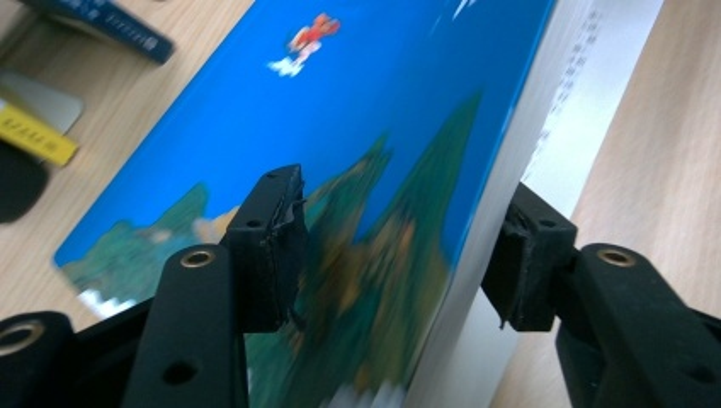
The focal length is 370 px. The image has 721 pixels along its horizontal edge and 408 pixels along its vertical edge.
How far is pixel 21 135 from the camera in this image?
0.18m

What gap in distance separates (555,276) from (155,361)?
73 millimetres

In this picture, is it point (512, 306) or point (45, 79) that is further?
point (45, 79)

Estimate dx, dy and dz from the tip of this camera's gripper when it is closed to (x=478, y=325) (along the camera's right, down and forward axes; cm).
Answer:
(3.9, 5.0, 2.9)

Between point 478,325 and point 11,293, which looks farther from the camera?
point 11,293

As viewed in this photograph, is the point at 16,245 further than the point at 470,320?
Yes

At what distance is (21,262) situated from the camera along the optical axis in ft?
0.61

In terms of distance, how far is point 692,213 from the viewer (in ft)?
0.45

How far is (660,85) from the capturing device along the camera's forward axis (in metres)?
0.16

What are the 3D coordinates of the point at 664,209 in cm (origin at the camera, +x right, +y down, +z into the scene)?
(11.5, 0.2, 13.8)

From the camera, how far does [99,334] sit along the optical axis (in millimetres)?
65

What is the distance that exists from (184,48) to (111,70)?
51mm

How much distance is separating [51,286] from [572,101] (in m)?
0.26

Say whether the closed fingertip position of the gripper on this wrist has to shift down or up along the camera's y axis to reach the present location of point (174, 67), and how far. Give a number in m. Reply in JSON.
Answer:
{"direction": "up", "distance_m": 0.078}

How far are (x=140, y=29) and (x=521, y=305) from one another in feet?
0.76

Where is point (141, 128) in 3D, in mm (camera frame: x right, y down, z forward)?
(-123, -43, 207)

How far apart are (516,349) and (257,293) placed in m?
0.10

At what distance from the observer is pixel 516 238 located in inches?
3.04

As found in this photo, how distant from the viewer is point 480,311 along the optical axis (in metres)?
0.14

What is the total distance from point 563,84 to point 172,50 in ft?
0.72

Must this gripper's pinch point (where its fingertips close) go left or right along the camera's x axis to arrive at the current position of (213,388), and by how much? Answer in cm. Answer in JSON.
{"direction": "left", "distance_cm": 2.3}

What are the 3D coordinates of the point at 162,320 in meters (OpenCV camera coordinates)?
(-0.031, 0.018, 0.058)

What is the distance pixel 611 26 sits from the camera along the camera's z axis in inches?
6.74

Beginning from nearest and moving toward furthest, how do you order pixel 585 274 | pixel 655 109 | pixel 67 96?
pixel 585 274 → pixel 655 109 → pixel 67 96

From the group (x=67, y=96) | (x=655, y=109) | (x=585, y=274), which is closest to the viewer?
(x=585, y=274)

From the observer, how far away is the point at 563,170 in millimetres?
151

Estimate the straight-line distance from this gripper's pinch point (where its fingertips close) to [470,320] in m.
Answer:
0.07
